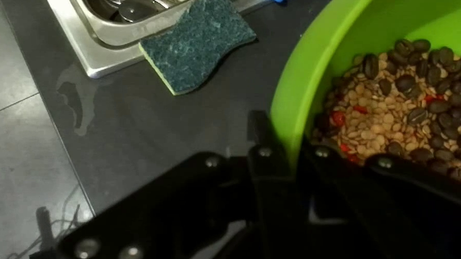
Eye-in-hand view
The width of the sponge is 61 millimeters.
